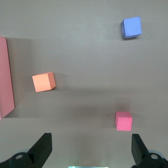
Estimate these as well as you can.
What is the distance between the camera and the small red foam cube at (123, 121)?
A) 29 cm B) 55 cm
B
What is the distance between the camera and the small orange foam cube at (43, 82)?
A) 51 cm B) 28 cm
A
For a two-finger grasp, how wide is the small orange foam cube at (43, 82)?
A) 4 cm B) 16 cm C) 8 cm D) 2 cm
C
